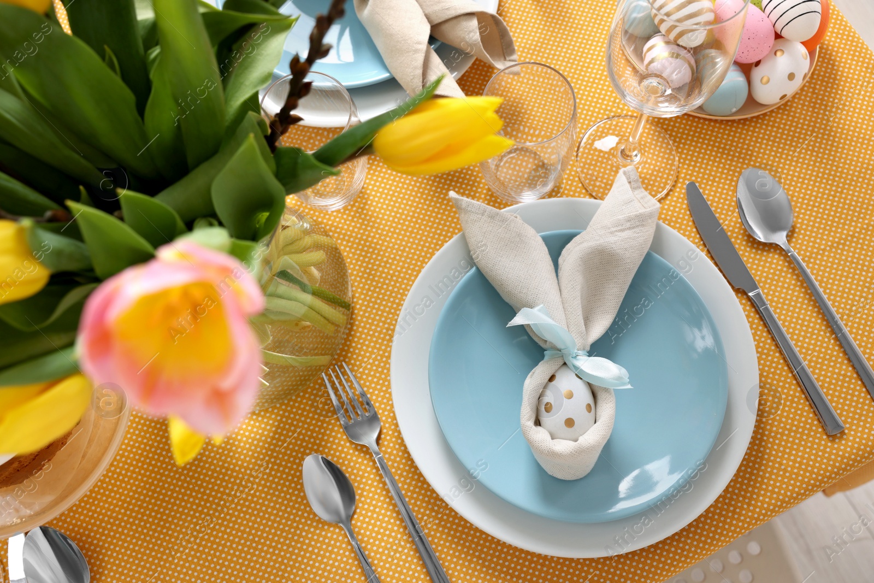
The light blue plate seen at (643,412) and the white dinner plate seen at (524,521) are 111 mm apart.
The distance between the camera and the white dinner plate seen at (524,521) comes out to 535 mm.
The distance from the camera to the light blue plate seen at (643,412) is 542 mm.
